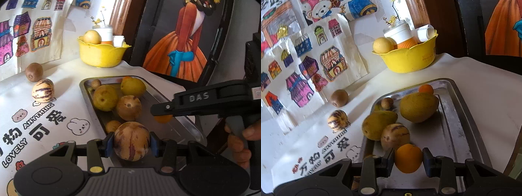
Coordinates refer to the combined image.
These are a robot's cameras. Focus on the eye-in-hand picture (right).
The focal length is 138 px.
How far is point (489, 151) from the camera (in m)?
0.175
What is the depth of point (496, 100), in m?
0.239
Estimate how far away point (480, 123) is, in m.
0.216
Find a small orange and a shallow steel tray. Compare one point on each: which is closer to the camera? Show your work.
Small orange: pixel (408, 158), depth: about 12.6 cm
Shallow steel tray: pixel (467, 120), depth: about 20.4 cm
Depths: 12.6 < 20.4
Closer to the camera: small orange
